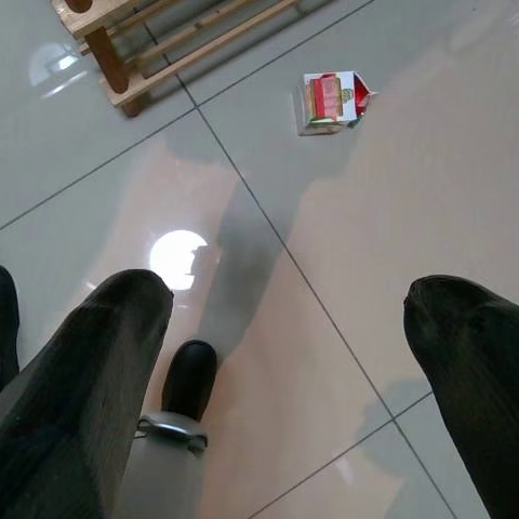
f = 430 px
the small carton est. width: 0.107 meters
